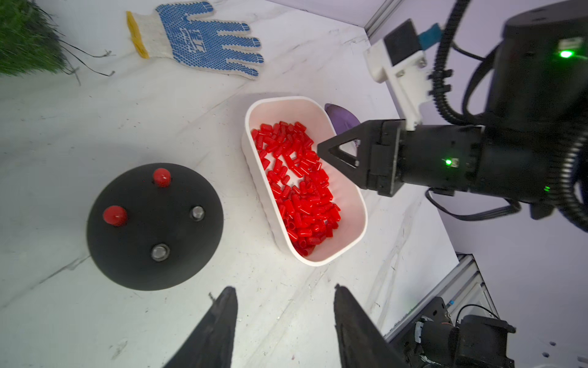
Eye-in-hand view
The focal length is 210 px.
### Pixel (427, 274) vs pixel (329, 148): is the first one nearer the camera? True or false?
false

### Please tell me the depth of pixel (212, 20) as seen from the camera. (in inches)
15.3 inches

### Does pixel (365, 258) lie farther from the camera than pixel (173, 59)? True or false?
true

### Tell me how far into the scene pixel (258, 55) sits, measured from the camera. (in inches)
16.4 inches

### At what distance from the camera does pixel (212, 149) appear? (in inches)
12.8 inches

